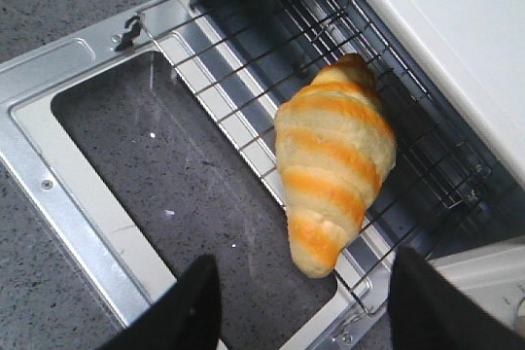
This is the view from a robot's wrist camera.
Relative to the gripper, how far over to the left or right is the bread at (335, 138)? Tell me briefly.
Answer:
About 1.7 centimetres right.
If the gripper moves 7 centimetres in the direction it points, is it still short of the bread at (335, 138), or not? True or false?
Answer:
True.
